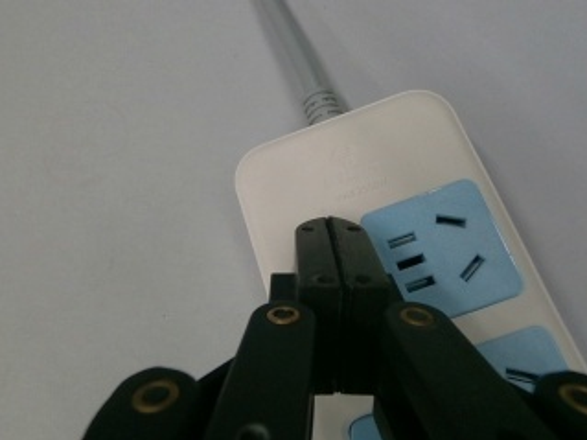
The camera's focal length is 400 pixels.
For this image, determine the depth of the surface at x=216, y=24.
I'd say 6.9in.
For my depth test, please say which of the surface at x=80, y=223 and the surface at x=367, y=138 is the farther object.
Farther: the surface at x=80, y=223
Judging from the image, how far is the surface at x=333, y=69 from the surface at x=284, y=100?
My estimate is 0.9in.
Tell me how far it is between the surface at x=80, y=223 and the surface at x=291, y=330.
I get 5.0in.
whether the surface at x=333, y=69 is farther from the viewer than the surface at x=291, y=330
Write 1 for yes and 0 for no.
1
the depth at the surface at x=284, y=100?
Around 6.3in.
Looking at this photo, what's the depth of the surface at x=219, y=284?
The camera is 5.7in from the surface at x=219, y=284.
